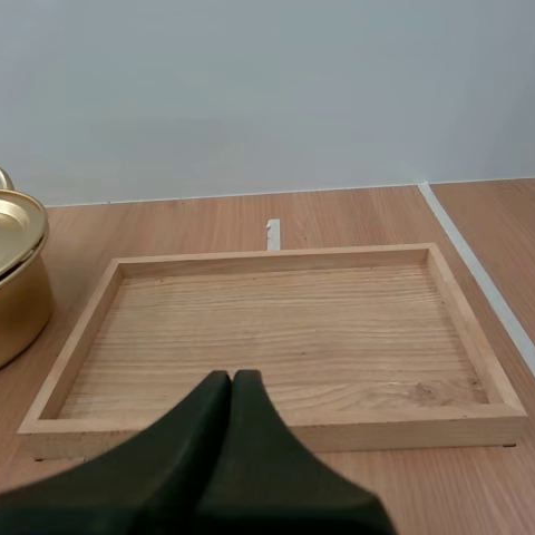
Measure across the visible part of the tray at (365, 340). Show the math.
Real span ≈ 25.9 cm
Opposite edges: (57, 360), (487, 343)
Span in the image = sqrt((487 - 57)^2 + (360 - 343)^2) = 430 px
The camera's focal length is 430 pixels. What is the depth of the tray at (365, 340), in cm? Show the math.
Depth = focal length * real span / span in the image = 430 * 25.9 / 430 = 25.9 cm
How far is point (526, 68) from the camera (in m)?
0.402
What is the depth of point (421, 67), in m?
0.399
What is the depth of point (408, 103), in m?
0.420
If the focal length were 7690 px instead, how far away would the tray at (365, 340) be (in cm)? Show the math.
Depth = focal length * real span / span in the image = 7690 * 25.9 / 430 = 463.2 cm
